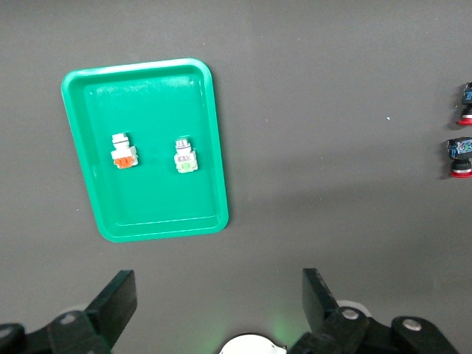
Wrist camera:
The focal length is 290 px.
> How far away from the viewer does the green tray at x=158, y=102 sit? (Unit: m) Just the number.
0.529
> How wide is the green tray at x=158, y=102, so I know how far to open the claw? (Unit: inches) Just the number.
10.3
